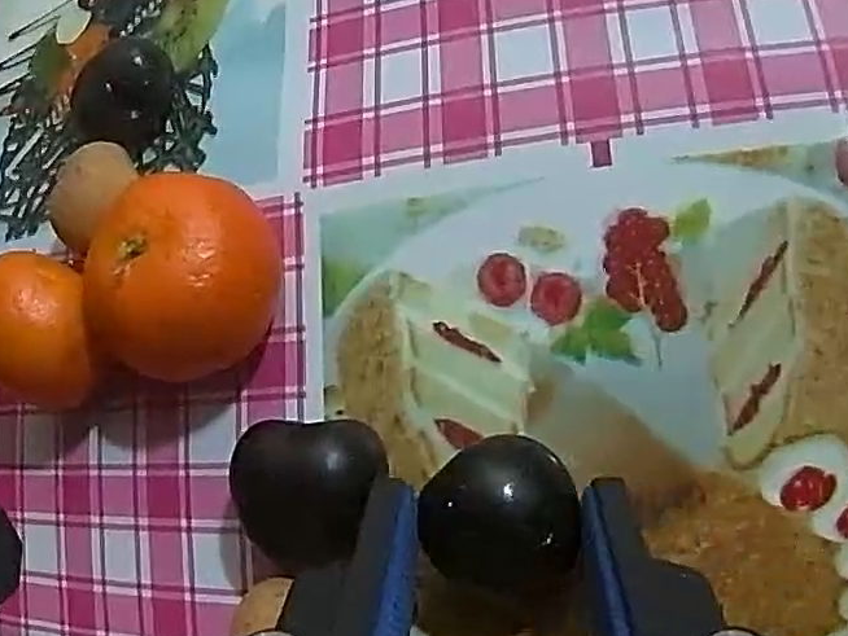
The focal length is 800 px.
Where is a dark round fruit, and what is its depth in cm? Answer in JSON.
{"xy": [495, 516], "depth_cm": 11.4}
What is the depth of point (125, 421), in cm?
16.2
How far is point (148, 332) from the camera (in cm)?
13.2
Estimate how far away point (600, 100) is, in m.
0.15
